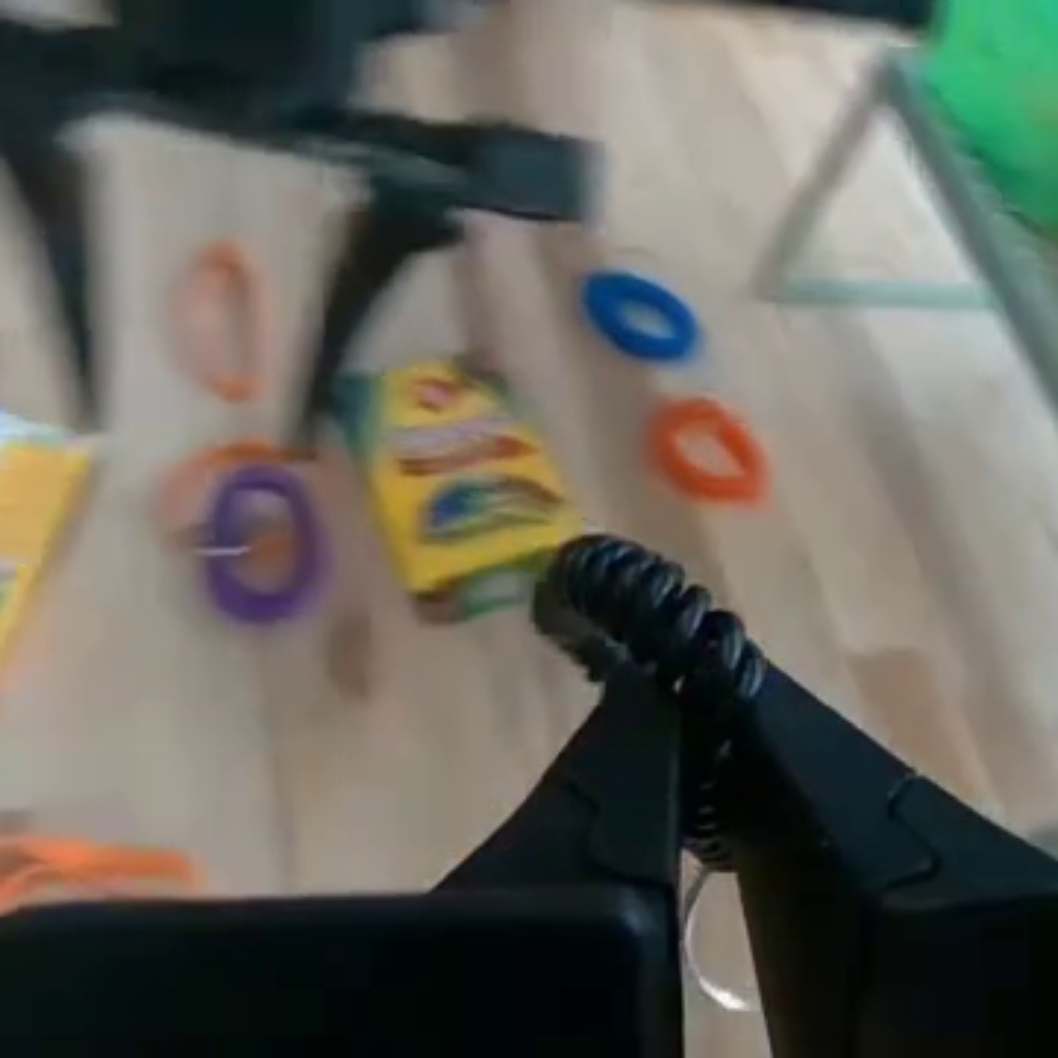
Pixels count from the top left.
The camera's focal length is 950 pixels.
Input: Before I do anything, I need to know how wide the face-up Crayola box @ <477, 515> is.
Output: 7.2 cm or so.
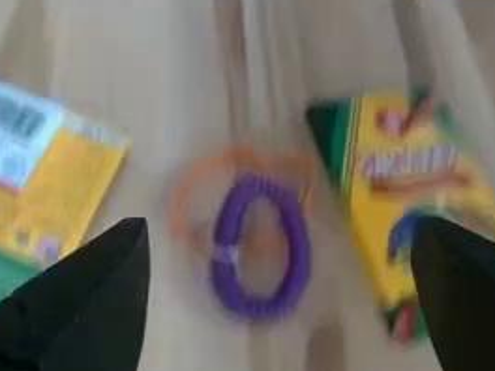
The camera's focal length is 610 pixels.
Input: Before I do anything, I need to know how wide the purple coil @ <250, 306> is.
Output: 3.9 cm or so.
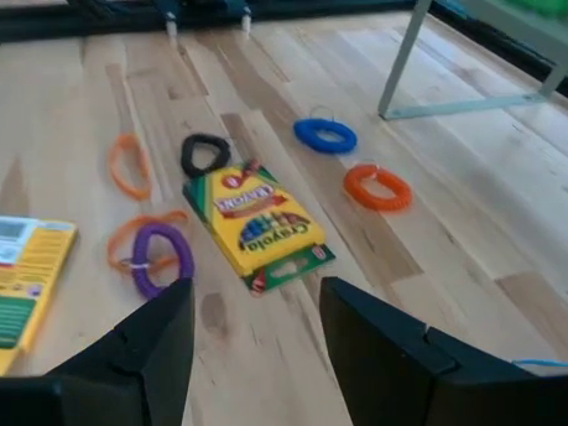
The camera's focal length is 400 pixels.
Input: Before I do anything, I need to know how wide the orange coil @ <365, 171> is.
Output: 5.6 cm or so.
